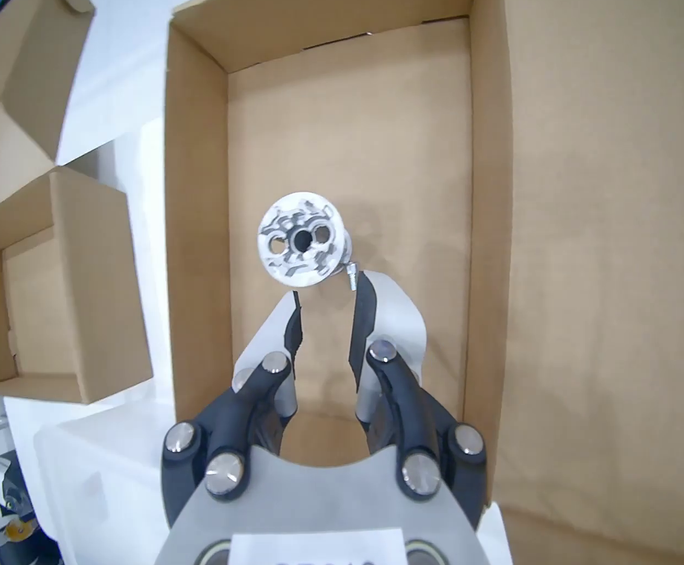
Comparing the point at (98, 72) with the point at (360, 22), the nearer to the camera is the point at (360, 22).
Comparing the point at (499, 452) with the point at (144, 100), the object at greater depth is the point at (144, 100).
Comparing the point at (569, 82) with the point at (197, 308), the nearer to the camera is the point at (569, 82).
